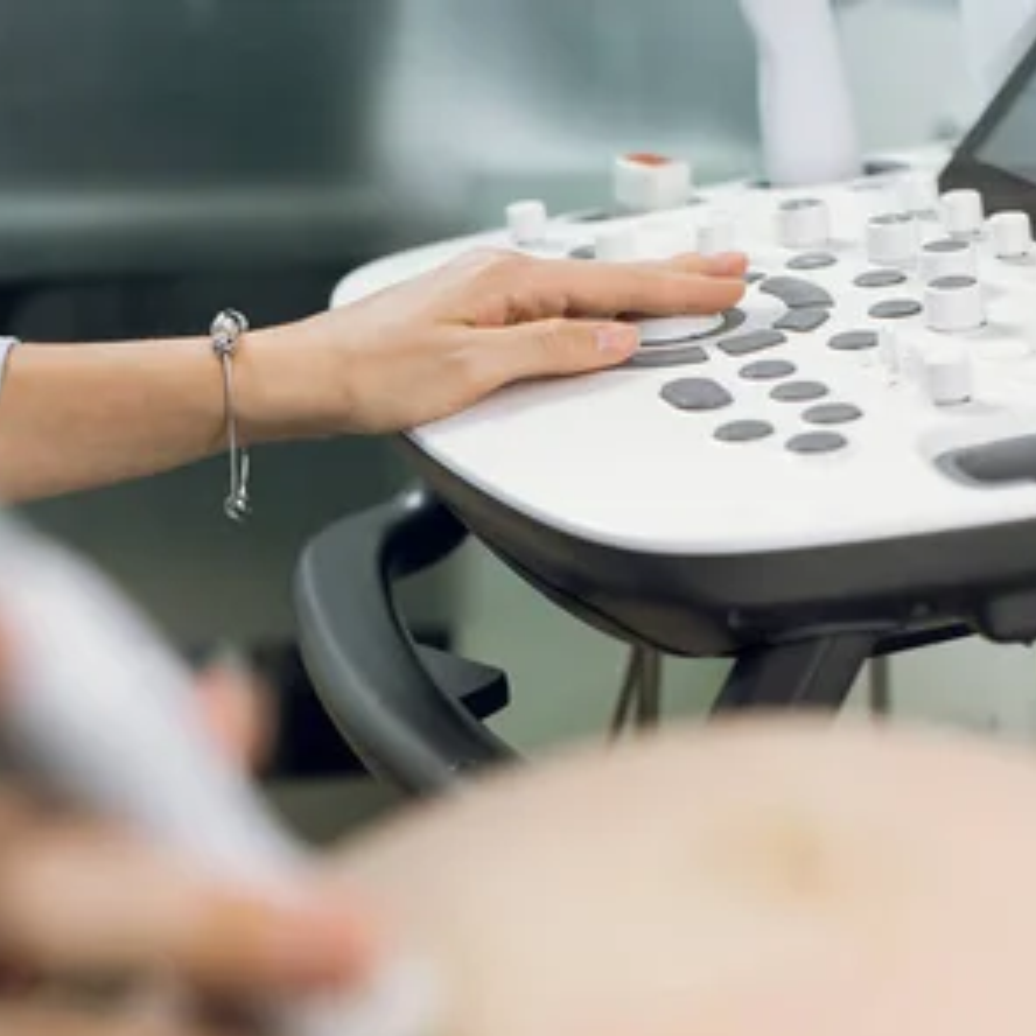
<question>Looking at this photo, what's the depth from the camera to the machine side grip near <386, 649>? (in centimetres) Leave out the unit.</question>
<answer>166.9</answer>
